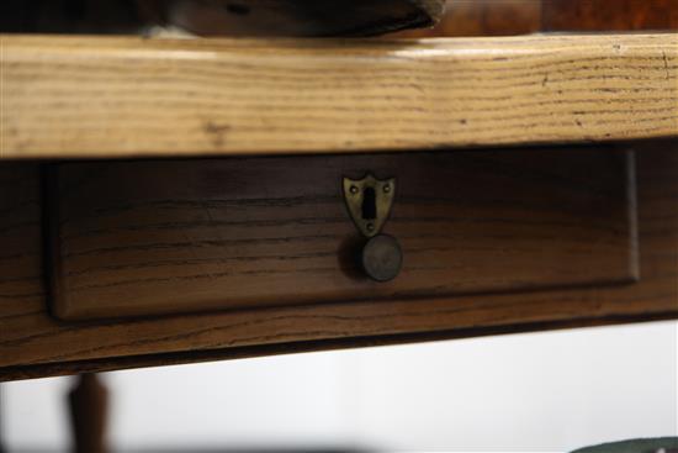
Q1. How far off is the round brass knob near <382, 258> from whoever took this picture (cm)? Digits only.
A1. 95

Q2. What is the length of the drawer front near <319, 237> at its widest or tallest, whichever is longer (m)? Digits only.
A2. 0.35

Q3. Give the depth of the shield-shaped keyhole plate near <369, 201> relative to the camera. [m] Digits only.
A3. 0.96

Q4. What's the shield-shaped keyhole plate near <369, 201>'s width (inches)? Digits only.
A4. 1

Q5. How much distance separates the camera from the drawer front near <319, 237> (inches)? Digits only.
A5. 37

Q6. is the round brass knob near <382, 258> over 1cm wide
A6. Yes

